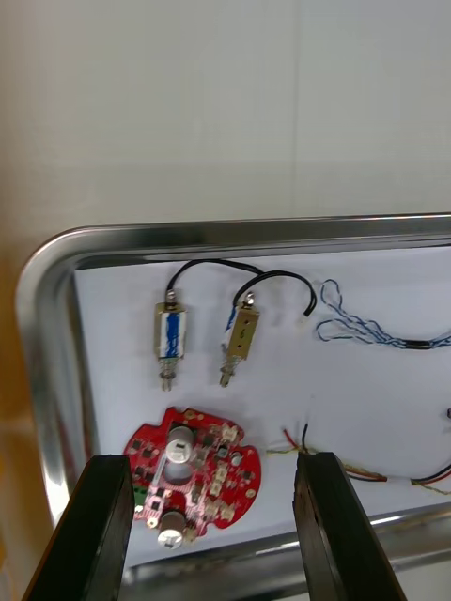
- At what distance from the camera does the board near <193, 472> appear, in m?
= 0.237
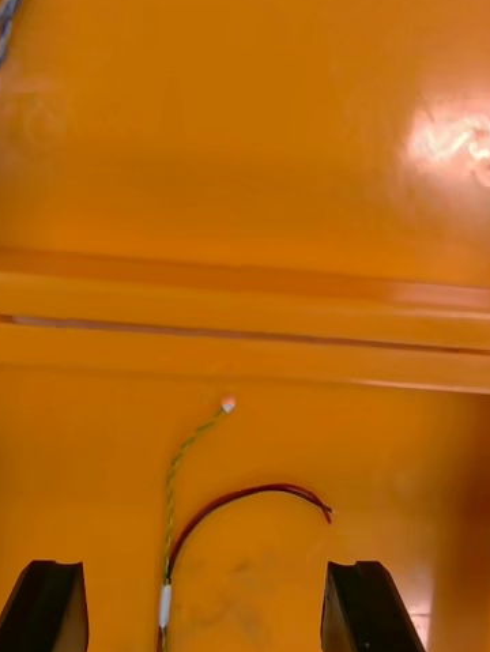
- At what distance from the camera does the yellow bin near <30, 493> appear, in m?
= 0.255
